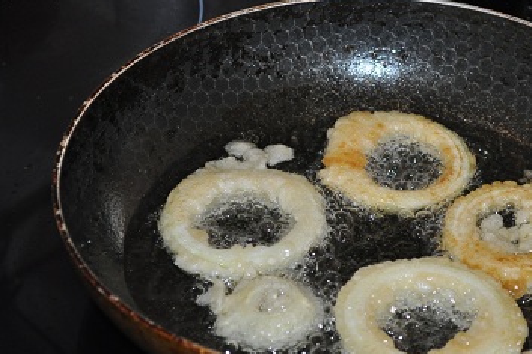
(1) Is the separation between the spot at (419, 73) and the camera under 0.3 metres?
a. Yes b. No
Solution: b
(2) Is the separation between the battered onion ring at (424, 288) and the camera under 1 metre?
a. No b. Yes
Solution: b
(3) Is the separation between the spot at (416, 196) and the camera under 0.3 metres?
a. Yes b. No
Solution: b
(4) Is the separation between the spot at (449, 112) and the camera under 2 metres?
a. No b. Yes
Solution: b
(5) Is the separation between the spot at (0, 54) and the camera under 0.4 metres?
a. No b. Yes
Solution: a
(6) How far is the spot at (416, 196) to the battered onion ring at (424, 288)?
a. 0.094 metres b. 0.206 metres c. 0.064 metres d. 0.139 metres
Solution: c
